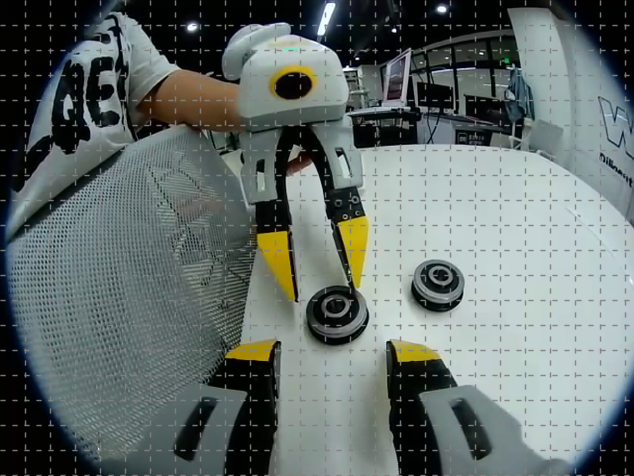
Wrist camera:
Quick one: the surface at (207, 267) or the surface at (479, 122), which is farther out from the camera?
surface at (479, 122)

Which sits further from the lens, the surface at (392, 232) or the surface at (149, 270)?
surface at (392, 232)

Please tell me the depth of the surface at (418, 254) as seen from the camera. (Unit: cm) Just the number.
19.0

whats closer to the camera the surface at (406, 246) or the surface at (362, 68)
surface at (406, 246)

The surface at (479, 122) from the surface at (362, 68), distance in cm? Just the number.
371.8

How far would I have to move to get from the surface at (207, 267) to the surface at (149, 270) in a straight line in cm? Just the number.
6.6

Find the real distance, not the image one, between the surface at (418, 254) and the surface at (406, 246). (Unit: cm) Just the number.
1.8

